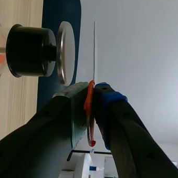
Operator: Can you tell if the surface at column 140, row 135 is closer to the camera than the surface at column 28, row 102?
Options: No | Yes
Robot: Yes
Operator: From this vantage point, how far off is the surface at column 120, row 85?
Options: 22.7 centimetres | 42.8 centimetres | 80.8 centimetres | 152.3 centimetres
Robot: 152.3 centimetres
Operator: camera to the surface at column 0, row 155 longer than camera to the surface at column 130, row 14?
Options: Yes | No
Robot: No
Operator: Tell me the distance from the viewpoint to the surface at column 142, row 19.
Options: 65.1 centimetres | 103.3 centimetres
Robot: 103.3 centimetres
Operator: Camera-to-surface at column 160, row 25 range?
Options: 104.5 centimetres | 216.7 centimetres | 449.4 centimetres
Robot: 104.5 centimetres
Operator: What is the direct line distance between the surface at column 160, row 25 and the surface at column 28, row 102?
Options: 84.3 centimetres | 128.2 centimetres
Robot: 84.3 centimetres
